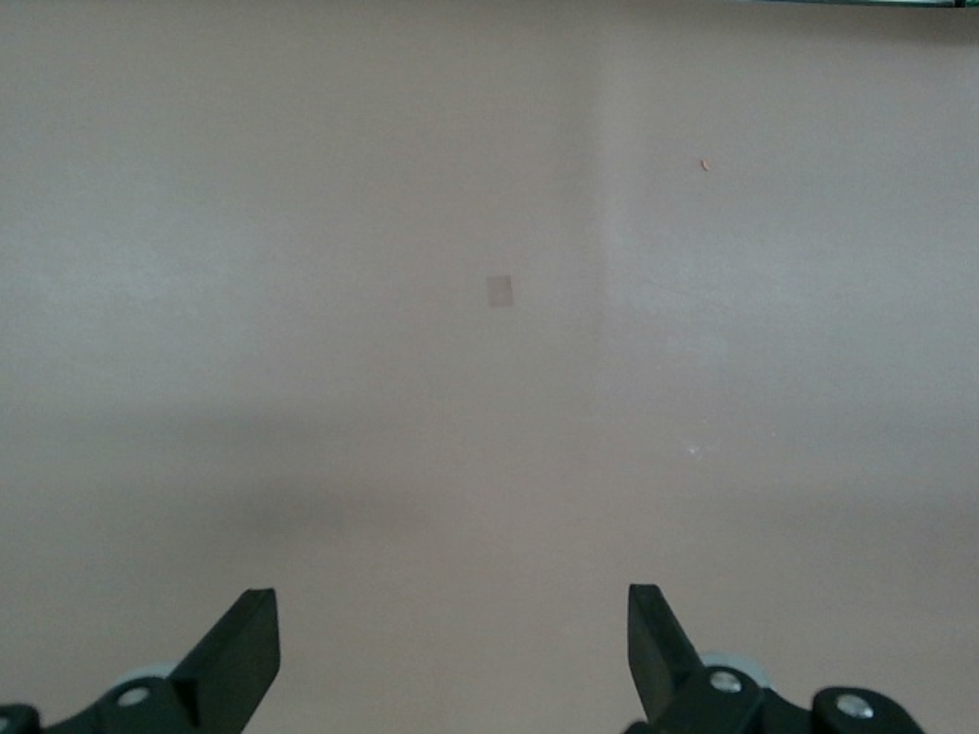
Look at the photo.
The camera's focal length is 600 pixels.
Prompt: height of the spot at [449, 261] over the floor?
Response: 0.0 centimeters

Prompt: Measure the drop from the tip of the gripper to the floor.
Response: 41.6 centimeters

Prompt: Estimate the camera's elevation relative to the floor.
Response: 57.6 centimeters

